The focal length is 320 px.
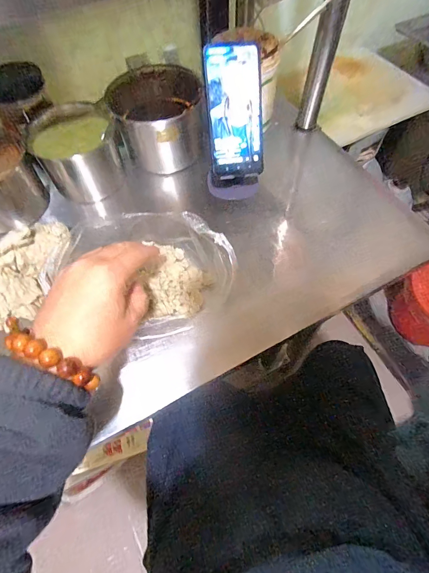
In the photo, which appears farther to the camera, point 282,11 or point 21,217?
point 282,11

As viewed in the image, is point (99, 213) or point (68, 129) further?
point (99, 213)

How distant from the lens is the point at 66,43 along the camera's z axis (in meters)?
0.598

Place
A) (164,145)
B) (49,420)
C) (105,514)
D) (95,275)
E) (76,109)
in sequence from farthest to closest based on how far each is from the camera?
(105,514), (164,145), (76,109), (95,275), (49,420)

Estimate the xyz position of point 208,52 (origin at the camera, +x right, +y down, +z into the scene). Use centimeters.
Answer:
(-0.8, -30.8, 42.2)

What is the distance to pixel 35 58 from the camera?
0.595 metres

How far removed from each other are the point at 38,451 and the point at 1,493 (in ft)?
0.105

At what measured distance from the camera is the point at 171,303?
16.81 inches

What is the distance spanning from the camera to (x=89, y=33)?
0.603m

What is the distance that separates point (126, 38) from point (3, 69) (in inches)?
10.22

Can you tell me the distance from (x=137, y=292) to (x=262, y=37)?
0.503m

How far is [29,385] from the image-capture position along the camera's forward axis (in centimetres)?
23.5

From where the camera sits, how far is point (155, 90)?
0.562 meters

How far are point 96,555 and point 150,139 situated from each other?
1137 mm

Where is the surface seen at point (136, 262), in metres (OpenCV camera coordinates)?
(-0.075, -0.023, 0.310)

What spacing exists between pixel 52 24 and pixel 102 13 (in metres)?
0.093

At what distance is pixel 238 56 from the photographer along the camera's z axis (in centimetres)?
43.3

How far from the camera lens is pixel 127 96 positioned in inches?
21.69

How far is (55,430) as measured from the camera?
0.767ft

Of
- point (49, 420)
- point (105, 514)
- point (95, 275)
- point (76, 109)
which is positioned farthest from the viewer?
point (105, 514)

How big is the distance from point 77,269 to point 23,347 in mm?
76

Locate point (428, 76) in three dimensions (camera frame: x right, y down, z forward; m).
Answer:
(0.553, -0.542, 0.827)

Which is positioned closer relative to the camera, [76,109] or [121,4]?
[76,109]
